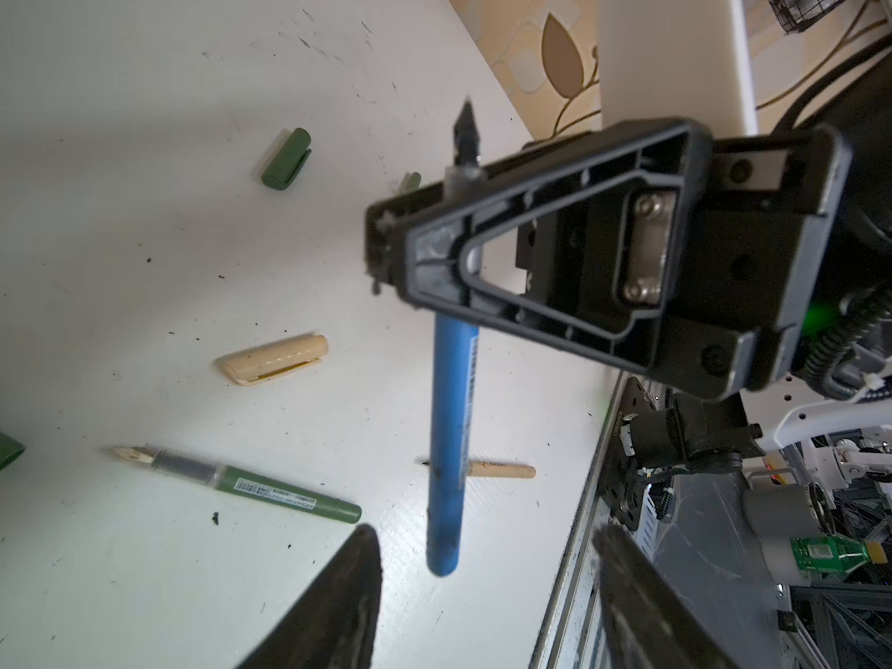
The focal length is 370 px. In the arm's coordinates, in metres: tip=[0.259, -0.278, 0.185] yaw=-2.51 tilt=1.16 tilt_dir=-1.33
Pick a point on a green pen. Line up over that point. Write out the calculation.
Green pen: at (259, 485)
Going straight down, the gripper lands at: (281, 567)
Gap right in the picture ≈ -0.024 m
Gap up in the picture ≈ 0.035 m
Picture right, in the arm's axes = (cos(yaw), sin(yaw)) = (cos(-2.51), sin(-2.51)) = (-0.807, -0.590)
Picture up, in the arm's axes = (-sin(yaw), cos(yaw)) = (0.590, -0.807)
Move = gap right · picture right + gap up · picture up = -0.024 · (-0.807, -0.590) + 0.035 · (0.590, -0.807) = (0.040, -0.014) m
Goal = tip + move = (0.259, -0.278) + (0.040, -0.014) = (0.299, -0.292) m
Distance to move = √(0.040² + (-0.014)²) = 0.042 m
Lined up already (within 0.02 m)? 0.042 ≥ 0.02, so no
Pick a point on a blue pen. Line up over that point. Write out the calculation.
Blue pen: at (449, 439)
Going straight down, the gripper lands at: (281, 567)
Gap right in the picture ≈ -0.012 m, ignoring height (the point only appears right of the landing spot because of the viewpoint)
Gap up in the picture ≈ 0.024 m
Picture right, in the arm's axes = (cos(yaw), sin(yaw)) = (cos(-2.51), sin(-2.51)) = (-0.807, -0.590)
Picture up, in the arm's axes = (-sin(yaw), cos(yaw)) = (0.590, -0.807)
Move = gap right · picture right + gap up · picture up = -0.012 · (-0.807, -0.590) + 0.024 · (0.590, -0.807) = (0.024, -0.012) m
Goal = tip + move = (0.259, -0.278) + (0.024, -0.012) = (0.283, -0.290) m
Distance to move = √(0.024² + (-0.012)²) = 0.027 m
Lined up already (within 0.02 m)? 0.027 ≥ 0.02, so no
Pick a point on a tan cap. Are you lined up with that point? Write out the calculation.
Tan cap: at (272, 358)
Going straight down, the gripper lands at: (281, 567)
Gap right in the picture ≈ -0.036 m
Gap up in the picture ≈ 0.101 m
Picture right, in the arm's axes = (cos(yaw), sin(yaw)) = (cos(-2.51), sin(-2.51)) = (-0.807, -0.590)
Picture up, in the arm's axes = (-sin(yaw), cos(yaw)) = (0.590, -0.807)
Move = gap right · picture right + gap up · picture up = -0.036 · (-0.807, -0.590) + 0.101 · (0.590, -0.807) = (0.089, -0.060) m
Goal = tip + move = (0.259, -0.278) + (0.089, -0.060) = (0.348, -0.338) m
Distance to move = √(0.089² + (-0.060)²) = 0.107 m
Lined up (within 0.02 m)? 0.107 ≥ 0.02, so no
